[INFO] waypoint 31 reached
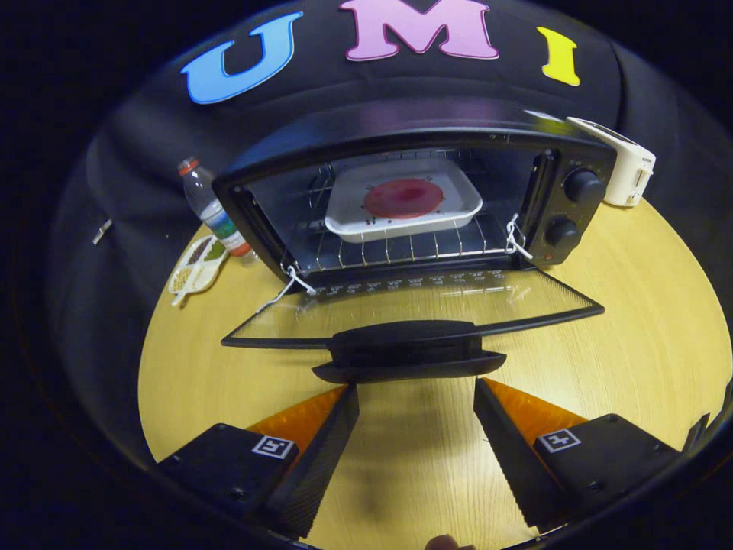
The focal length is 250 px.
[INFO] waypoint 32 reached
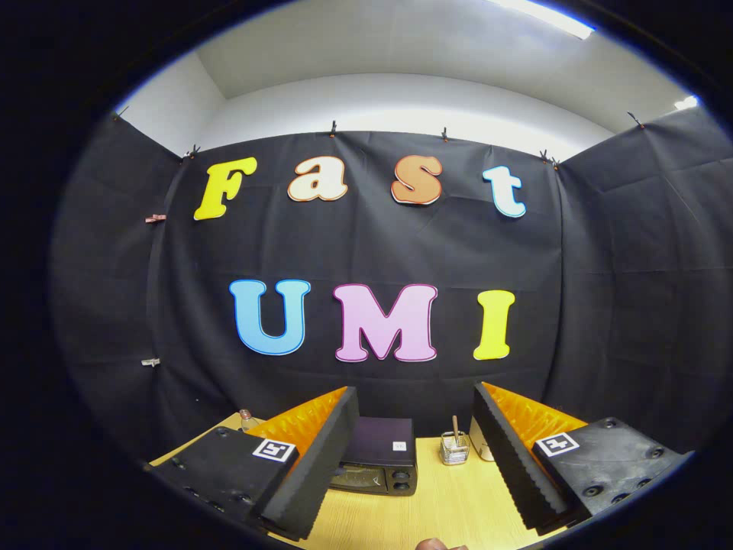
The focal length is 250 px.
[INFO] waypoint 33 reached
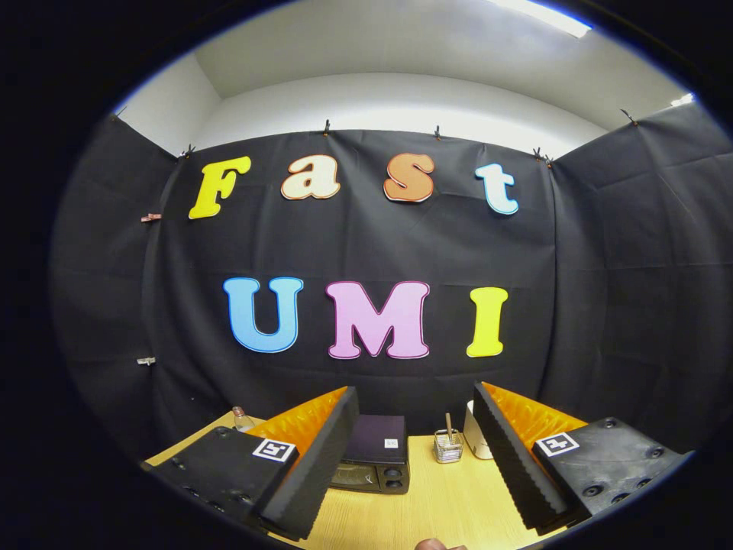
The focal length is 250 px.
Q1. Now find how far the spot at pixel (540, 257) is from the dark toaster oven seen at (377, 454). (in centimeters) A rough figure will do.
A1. 105 cm

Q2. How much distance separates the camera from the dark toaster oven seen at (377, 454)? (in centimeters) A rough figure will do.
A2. 42 cm

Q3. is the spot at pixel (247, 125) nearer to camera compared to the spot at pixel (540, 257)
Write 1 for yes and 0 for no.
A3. 0

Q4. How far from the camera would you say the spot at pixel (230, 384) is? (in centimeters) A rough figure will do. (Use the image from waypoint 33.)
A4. 86 cm

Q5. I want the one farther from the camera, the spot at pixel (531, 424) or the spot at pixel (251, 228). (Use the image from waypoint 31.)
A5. The spot at pixel (251, 228)

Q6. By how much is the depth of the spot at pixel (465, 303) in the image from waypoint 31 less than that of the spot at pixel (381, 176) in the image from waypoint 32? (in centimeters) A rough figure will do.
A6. 69 cm

